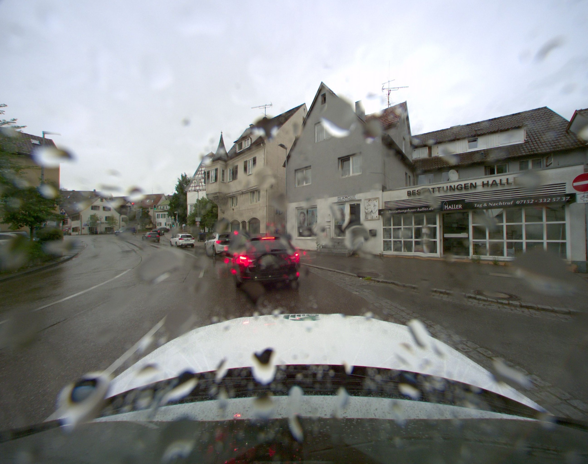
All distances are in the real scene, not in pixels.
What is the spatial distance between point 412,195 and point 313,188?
21.7 feet

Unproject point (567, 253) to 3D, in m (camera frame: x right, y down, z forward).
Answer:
(9.47, 0.81, 7.75)

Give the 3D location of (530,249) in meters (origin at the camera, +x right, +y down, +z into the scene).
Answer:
(9.24, 0.75, 8.75)

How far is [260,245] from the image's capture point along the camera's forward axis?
218 inches

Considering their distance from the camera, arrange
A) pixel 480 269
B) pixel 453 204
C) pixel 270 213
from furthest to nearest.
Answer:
pixel 270 213 > pixel 453 204 > pixel 480 269

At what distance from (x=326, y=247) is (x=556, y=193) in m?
9.87

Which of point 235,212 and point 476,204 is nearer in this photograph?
point 476,204

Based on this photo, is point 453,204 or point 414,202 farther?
point 414,202

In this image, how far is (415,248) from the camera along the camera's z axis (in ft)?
37.8

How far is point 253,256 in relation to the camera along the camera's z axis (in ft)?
18.1

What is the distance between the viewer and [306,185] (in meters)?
16.5

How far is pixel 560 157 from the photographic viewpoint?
15356 millimetres

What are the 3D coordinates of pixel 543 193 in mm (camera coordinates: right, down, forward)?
(9533, -1438, 8543)

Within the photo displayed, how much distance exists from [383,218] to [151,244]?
28603mm

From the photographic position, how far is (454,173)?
1754 centimetres

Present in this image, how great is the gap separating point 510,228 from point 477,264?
187 cm

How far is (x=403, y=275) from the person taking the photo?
6.96m

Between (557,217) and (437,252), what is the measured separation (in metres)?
4.06

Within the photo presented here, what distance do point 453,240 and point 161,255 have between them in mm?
19433

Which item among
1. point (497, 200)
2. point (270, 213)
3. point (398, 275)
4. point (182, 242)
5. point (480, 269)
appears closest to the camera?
point (398, 275)

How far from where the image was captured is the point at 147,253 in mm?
16484

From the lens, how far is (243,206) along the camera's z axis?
22.3 metres

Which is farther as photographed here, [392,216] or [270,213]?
[270,213]
